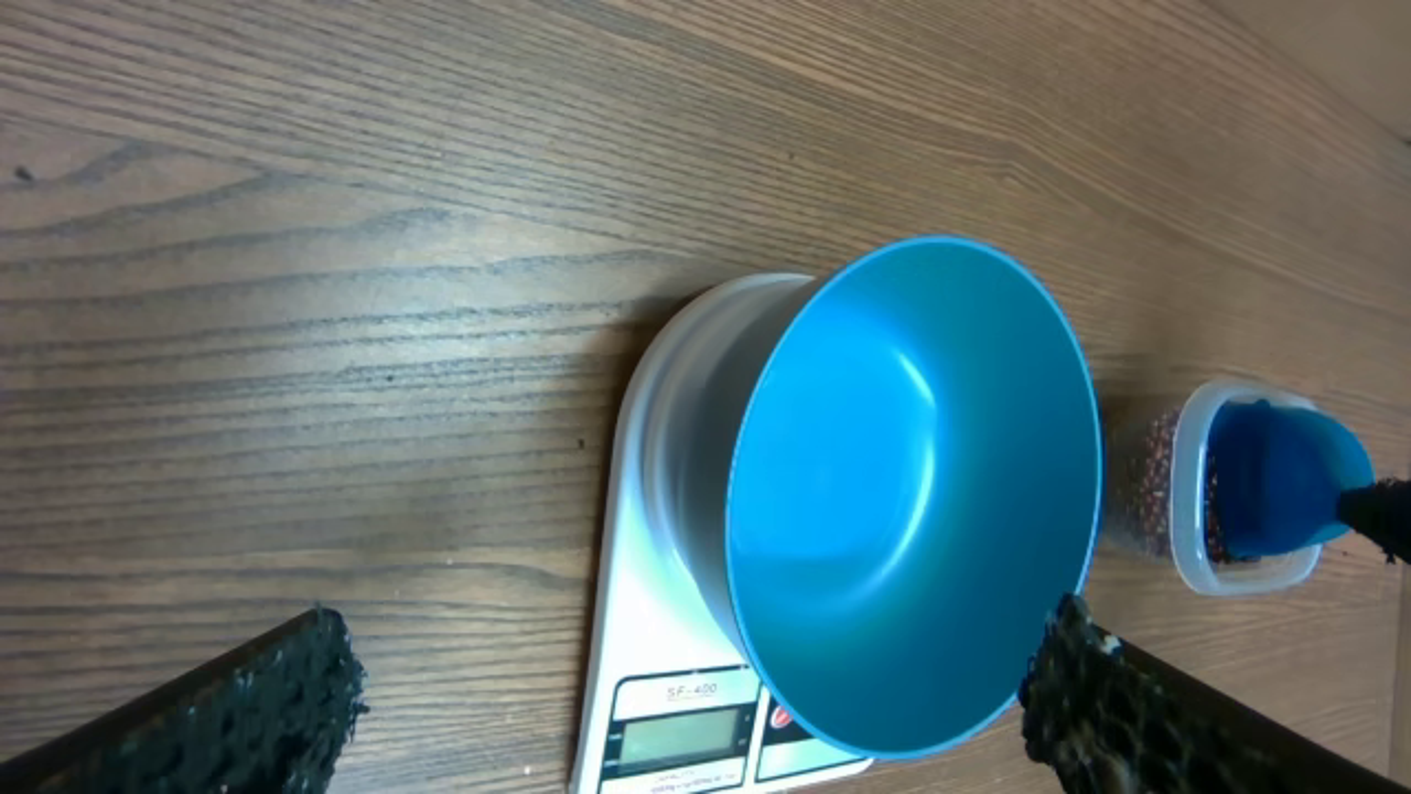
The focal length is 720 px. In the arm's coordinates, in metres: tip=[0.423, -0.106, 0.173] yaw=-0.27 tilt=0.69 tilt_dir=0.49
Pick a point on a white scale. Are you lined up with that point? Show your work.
White scale: at (688, 731)
Where the gripper would land, going straight down: (440, 489)
Error right in the image ≈ 0.091 m
Error up in the image ≈ -0.100 m
Image right, in the arm's axes = (cos(yaw), sin(yaw)) = (cos(-0.27), sin(-0.27)) = (0.964, -0.267)
Image up, in the arm's axes = (-sin(yaw), cos(yaw)) = (0.267, 0.964)
Move = error right · image right + error up · image up = 0.091 · (0.964, -0.267) + (-0.100) · (0.267, 0.964) = (0.061, -0.121) m
Goal = tip + move = (0.423, -0.106) + (0.061, -0.121) = (0.484, -0.227) m
Length of the move = √(0.061² + (-0.121)²) = 0.136 m
Lined up (within 0.02 m)? 0.136 ≥ 0.02, so no
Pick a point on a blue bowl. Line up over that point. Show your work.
Blue bowl: at (913, 497)
Where the gripper would land, going straight down: (440, 489)
Error right in the image ≈ 0.184 m
Error up in the image ≈ -0.009 m
Image right, in the arm's axes = (cos(yaw), sin(yaw)) = (cos(-0.27), sin(-0.27)) = (0.964, -0.267)
Image up, in the arm's axes = (-sin(yaw), cos(yaw)) = (0.267, 0.964)
Move = error right · image right + error up · image up = 0.184 · (0.964, -0.267) + (-0.009) · (0.267, 0.964) = (0.175, -0.058) m
Goal = tip + move = (0.423, -0.106) + (0.175, -0.058) = (0.598, -0.164) m
Length of the move = √(0.175² + (-0.058)²) = 0.184 m
Already lined up (within 0.02 m)? 0.184 ≥ 0.02, so no
